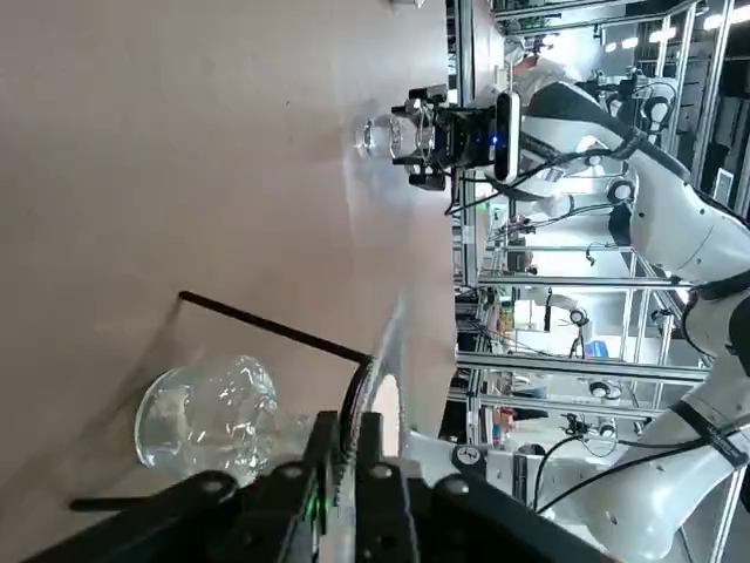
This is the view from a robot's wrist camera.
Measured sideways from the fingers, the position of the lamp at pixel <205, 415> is 8.3 cm to the left.
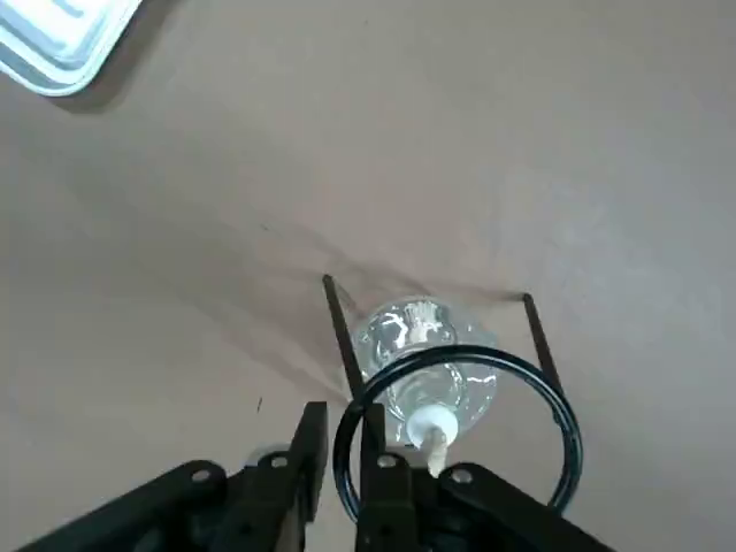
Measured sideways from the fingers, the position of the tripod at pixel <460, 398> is 4.9 cm to the right.
